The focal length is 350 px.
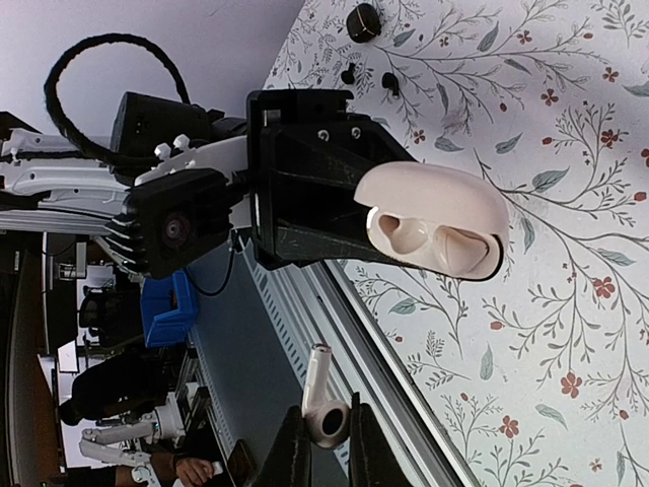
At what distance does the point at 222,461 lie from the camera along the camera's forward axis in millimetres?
698

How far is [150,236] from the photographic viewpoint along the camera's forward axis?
0.118 m

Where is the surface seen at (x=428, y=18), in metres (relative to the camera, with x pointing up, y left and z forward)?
(0.236, -0.109, 0.305)

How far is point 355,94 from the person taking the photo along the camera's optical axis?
1.283 feet

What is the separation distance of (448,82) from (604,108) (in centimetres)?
14.8

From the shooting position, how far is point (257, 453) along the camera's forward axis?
0.545 metres

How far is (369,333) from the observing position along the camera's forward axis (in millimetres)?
353

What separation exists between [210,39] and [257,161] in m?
0.527

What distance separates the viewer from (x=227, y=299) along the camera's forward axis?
64.9cm

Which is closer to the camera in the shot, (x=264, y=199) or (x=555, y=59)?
(x=264, y=199)

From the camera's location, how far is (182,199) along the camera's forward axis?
5.07 inches

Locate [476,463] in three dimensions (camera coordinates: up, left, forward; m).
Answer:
(-0.193, -0.131, 0.240)

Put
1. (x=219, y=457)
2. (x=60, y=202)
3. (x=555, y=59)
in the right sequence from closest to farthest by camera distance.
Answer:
1. (x=555, y=59)
2. (x=60, y=202)
3. (x=219, y=457)

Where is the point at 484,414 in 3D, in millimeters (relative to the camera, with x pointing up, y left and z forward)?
(-143, -131, 242)

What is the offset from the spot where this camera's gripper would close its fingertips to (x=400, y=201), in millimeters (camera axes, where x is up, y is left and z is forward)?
(65, -22, 12)

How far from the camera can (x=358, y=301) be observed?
370 mm

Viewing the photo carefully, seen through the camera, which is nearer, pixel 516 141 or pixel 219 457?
pixel 516 141

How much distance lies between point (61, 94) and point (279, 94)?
59.3cm

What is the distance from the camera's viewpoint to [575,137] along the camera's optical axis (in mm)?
199

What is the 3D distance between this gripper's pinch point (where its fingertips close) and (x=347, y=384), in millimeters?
302

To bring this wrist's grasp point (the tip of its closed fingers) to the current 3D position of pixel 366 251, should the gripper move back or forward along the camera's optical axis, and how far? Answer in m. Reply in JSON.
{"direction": "forward", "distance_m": 0.054}

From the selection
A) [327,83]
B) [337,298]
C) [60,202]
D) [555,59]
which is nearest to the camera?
[555,59]

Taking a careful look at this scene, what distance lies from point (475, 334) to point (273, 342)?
328 mm

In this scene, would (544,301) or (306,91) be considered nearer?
(306,91)

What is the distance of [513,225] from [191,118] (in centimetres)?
24.4

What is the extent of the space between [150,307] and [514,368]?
94.2 centimetres

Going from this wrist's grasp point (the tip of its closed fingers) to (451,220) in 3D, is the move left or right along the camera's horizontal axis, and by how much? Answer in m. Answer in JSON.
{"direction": "right", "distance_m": 0.035}
